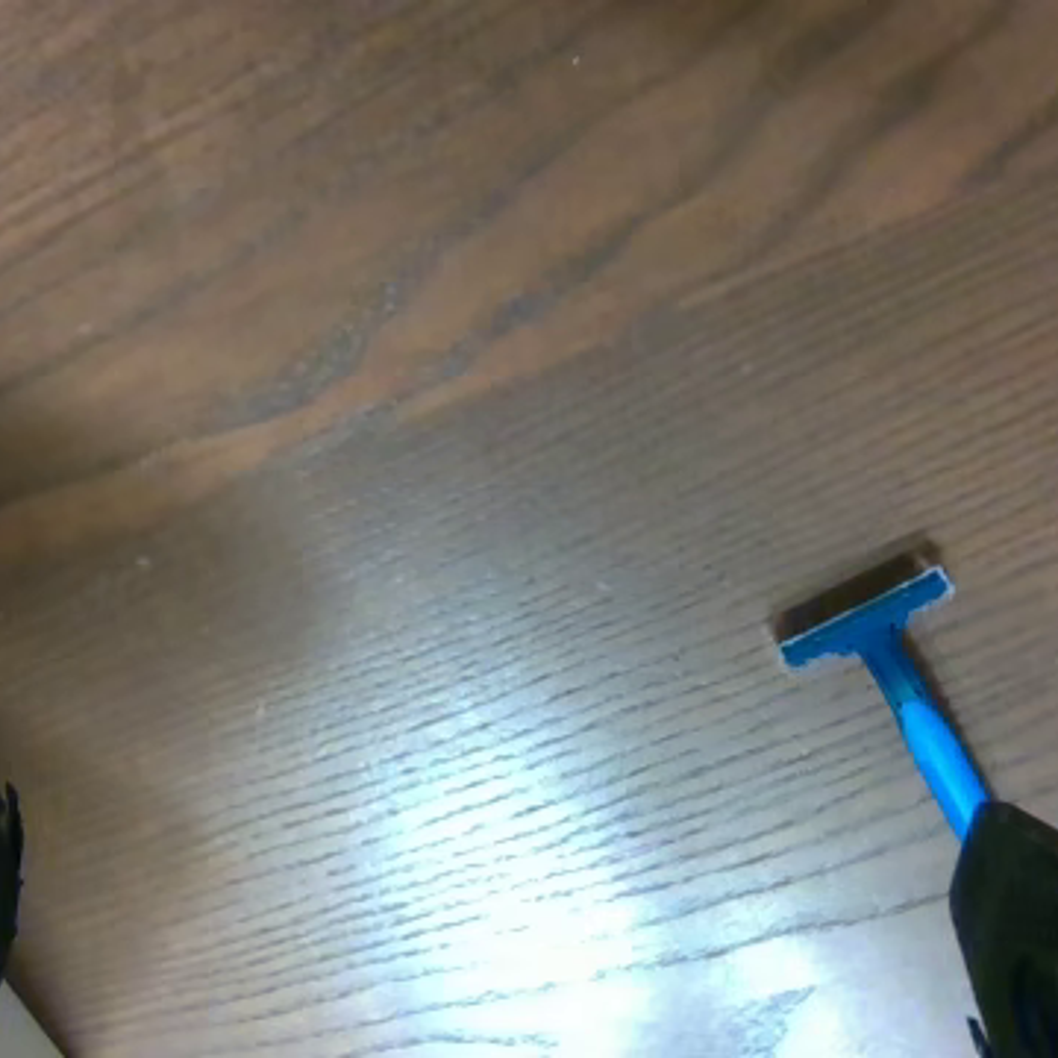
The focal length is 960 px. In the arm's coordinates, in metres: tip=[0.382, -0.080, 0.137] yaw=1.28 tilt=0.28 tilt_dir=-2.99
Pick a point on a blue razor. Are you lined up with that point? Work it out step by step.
Blue razor: at (853, 621)
Spot straight below the gripper: (557, 559)
Offset right in the image: about 0.071 m
Offset up in the image: about -0.012 m
Image right, in the arm's axes = (cos(yaw), sin(yaw)) = (cos(1.28), sin(1.28)) = (0.287, 0.958)
Image up, in the arm's axes = (-sin(yaw), cos(yaw)) = (-0.958, 0.287)
Move = offset right * image right + offset up * image up = 0.071 * (0.287, 0.958) + (-0.012) * (-0.958, 0.287) = (0.032, 0.065) m
Target = tip + move = (0.382, -0.080) + (0.032, 0.065) = (0.414, -0.015) m
Distance to move = sqrt(0.032^2 + 0.065^2) = 0.072 m
Lined up (within 0.02 m)? 0.072 >= 0.02, so no
